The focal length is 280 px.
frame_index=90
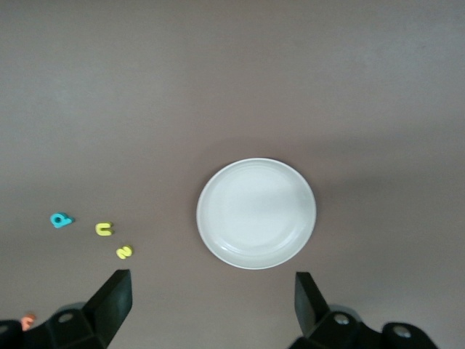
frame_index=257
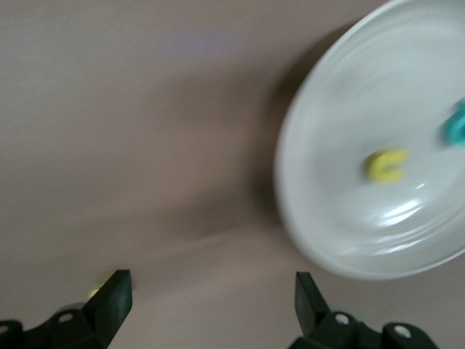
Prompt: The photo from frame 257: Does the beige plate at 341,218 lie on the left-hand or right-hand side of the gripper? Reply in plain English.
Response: Going by the photo, right.

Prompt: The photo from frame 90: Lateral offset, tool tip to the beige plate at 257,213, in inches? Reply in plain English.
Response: 2.1 inches right, more or less.

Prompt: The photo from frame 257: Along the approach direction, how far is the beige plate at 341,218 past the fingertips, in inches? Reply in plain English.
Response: It's 2.2 inches.

